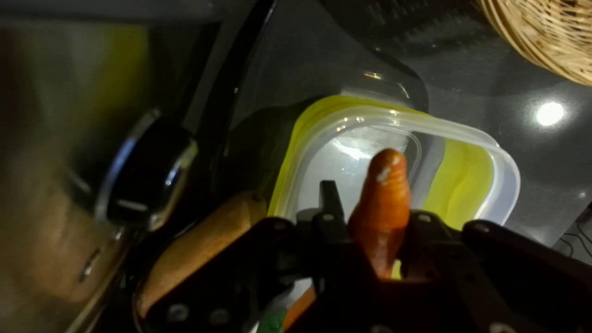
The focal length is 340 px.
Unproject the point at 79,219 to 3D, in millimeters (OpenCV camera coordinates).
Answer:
(-55, 13, 87)

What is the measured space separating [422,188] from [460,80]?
7.6 cm

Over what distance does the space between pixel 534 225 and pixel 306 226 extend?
243 mm

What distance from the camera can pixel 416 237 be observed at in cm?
11.6

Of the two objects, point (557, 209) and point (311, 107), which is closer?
point (311, 107)

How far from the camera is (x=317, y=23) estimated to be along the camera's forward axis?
0.628ft

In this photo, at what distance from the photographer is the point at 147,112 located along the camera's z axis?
0.325 ft

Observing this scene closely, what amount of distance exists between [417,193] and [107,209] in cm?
20.0

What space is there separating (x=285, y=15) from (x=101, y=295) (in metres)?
0.168

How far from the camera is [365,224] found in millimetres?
130

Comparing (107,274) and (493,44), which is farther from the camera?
(493,44)

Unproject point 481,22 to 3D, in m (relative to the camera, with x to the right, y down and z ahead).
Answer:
(0.110, -0.086, 0.203)

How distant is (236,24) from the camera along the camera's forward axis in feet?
0.599

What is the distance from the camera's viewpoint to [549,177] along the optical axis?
25.9 centimetres

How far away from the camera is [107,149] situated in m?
0.086

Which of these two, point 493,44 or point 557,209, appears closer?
point 493,44

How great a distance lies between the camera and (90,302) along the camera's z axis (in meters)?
0.138

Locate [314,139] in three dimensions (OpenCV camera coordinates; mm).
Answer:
(8, -12, 159)

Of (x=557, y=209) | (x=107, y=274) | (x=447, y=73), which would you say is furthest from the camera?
(x=557, y=209)

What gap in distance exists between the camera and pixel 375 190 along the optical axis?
13.0cm

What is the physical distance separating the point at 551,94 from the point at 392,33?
121mm

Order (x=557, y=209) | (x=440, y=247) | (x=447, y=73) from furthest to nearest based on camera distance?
1. (x=557, y=209)
2. (x=447, y=73)
3. (x=440, y=247)

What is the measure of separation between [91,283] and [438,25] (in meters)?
0.217
